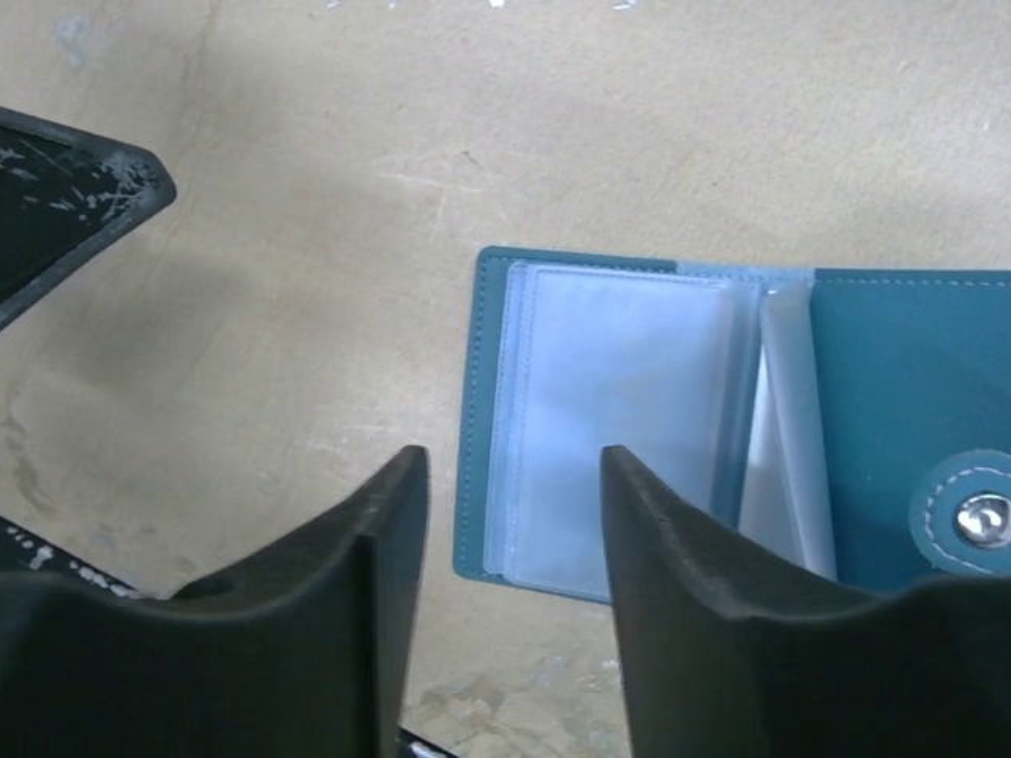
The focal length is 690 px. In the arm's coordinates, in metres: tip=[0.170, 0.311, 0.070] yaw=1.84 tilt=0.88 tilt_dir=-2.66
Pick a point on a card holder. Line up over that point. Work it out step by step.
Card holder: at (738, 375)
Where the gripper would land: (564, 432)
Error right in the image: about 0.049 m
Error up in the image: about 0.017 m
Image right, in the arm's axes = (cos(yaw), sin(yaw)) = (cos(1.84), sin(1.84)) = (-0.266, 0.964)
Image up, in the arm's axes = (-sin(yaw), cos(yaw)) = (-0.964, -0.266)
Move = error right * image right + error up * image up = 0.049 * (-0.266, 0.964) + 0.017 * (-0.964, -0.266) = (-0.029, 0.043) m
New position = tip + move = (0.170, 0.311) + (-0.029, 0.043) = (0.141, 0.354) m
Length of the move = sqrt((-0.029)^2 + 0.043^2) = 0.052 m
Lined up before the move (within 0.02 m)? 0.052 >= 0.02, so no
